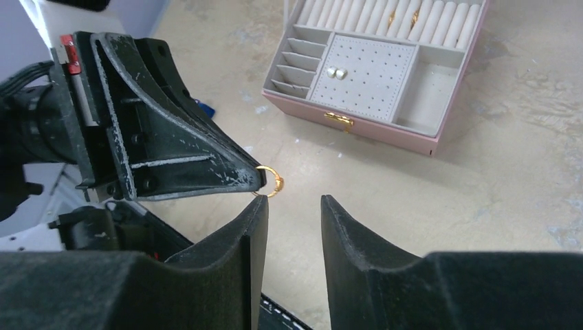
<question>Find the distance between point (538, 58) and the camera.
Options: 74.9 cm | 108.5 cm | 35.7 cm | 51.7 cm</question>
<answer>35.7 cm</answer>
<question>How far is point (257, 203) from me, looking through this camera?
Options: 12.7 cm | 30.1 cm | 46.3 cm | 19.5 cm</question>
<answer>12.7 cm</answer>
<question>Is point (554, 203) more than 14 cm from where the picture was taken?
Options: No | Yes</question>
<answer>Yes</answer>
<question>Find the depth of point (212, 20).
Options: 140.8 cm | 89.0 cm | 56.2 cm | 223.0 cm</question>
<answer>56.2 cm</answer>
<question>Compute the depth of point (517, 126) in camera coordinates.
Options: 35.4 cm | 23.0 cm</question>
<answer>35.4 cm</answer>
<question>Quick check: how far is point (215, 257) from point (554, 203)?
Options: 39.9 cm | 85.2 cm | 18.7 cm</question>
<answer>39.9 cm</answer>
